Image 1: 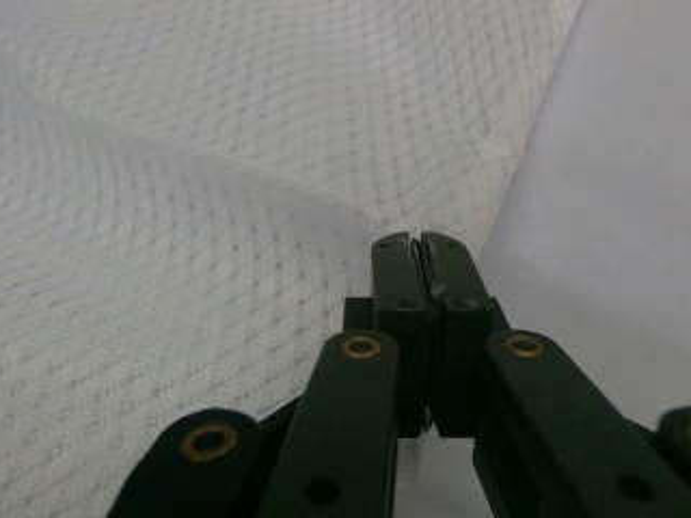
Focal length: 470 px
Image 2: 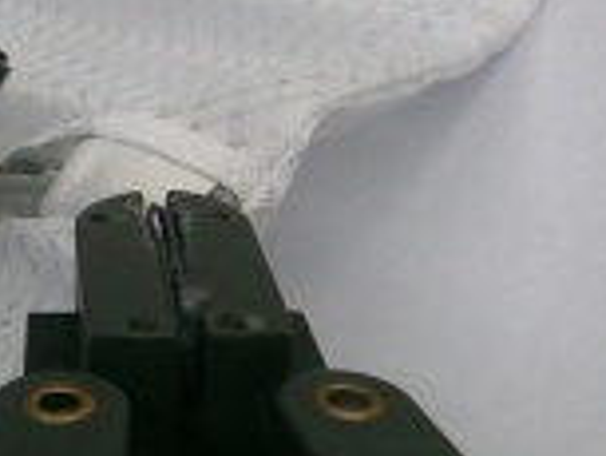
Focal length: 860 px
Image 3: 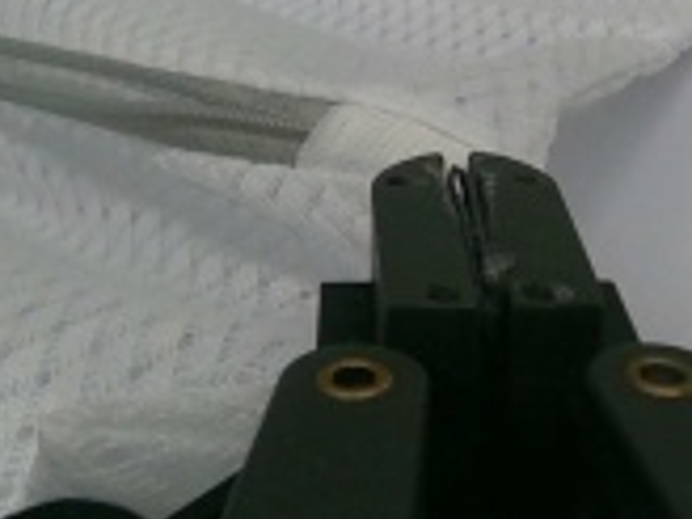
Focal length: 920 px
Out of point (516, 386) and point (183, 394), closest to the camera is point (516, 386).
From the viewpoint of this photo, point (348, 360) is 0.076 m away.
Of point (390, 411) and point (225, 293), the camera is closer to point (390, 411).
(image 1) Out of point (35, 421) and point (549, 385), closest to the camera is point (549, 385).
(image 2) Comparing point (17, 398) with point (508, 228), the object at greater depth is point (508, 228).
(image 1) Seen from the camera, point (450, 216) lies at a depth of 0.121 m.
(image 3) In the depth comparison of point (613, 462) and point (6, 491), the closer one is point (613, 462).
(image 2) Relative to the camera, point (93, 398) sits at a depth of 0.071 m.
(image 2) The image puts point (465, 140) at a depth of 0.224 m.
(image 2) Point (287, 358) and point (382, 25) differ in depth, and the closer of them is point (287, 358).
